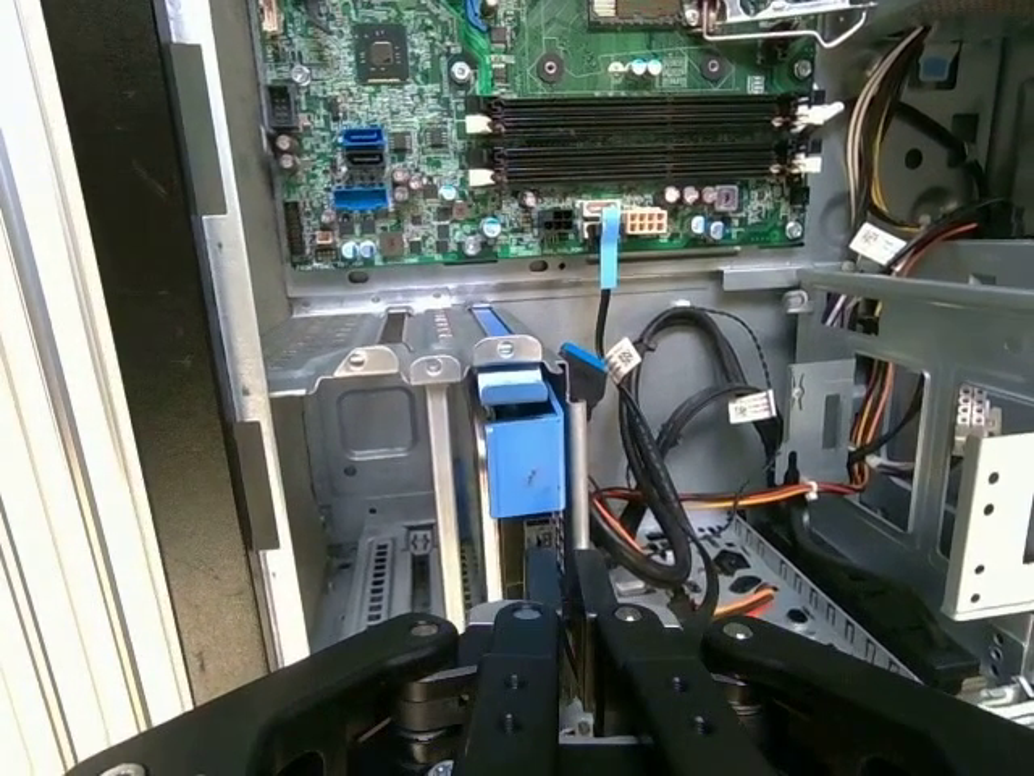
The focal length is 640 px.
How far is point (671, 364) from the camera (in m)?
0.33
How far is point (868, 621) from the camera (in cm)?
24.8
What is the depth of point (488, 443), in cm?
16.4
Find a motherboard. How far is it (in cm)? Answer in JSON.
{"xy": [446, 130], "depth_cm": 27.6}
